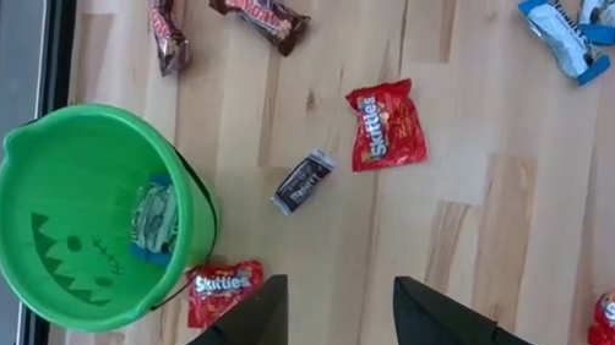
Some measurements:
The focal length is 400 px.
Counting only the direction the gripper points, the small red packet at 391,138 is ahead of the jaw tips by 28 centimetres.
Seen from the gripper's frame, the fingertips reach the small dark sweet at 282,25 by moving 3 centimetres left, 11 centimetres up and 32 centimetres forward.
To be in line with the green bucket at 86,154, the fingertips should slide 20 centimetres left.
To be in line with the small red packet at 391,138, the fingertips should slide 7 centimetres right.
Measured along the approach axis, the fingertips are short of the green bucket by 25 centimetres.
